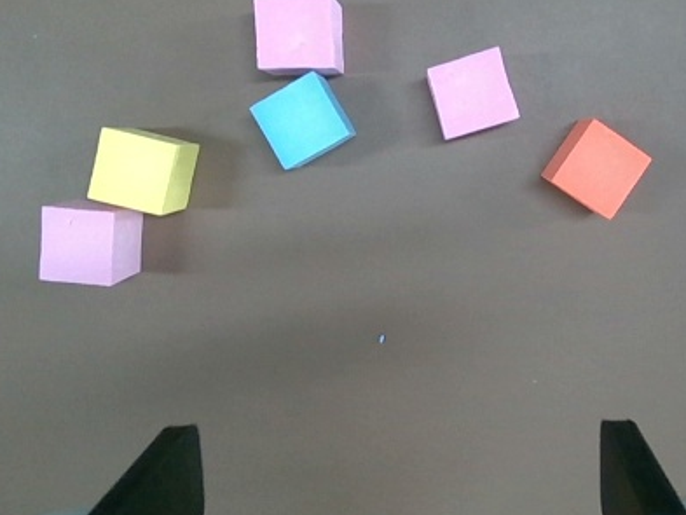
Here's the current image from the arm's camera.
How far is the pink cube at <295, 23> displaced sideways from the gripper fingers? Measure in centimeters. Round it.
left: 11
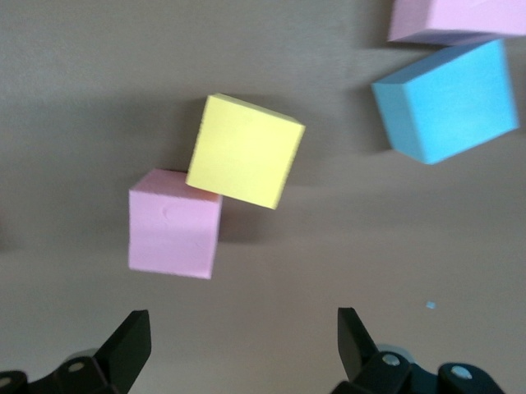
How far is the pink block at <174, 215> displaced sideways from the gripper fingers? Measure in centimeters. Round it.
left: 5
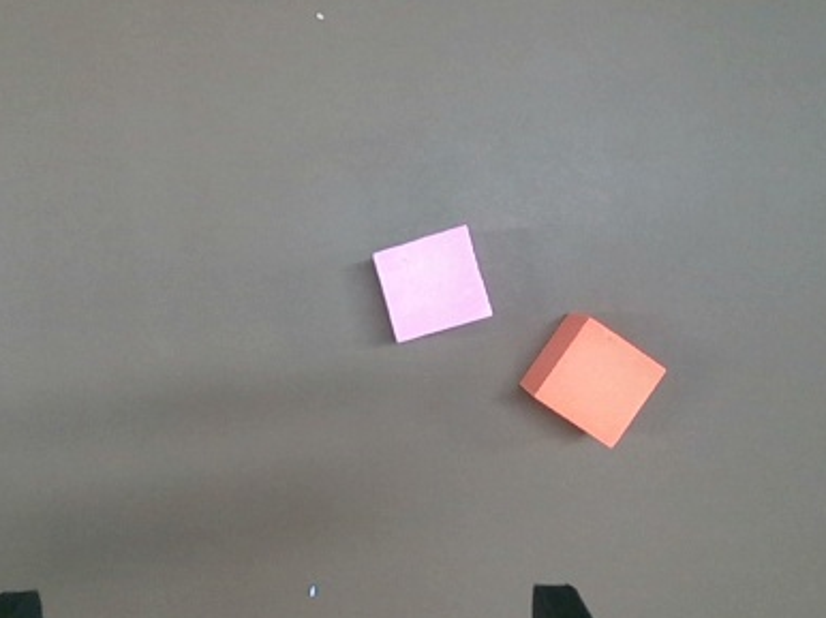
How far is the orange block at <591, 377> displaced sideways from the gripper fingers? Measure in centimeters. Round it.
right: 17
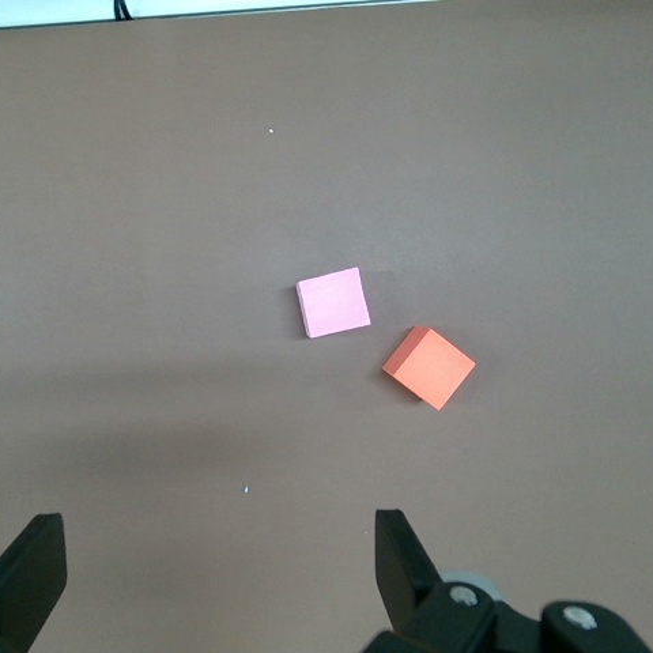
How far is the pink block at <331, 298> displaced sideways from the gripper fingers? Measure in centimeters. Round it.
right: 9
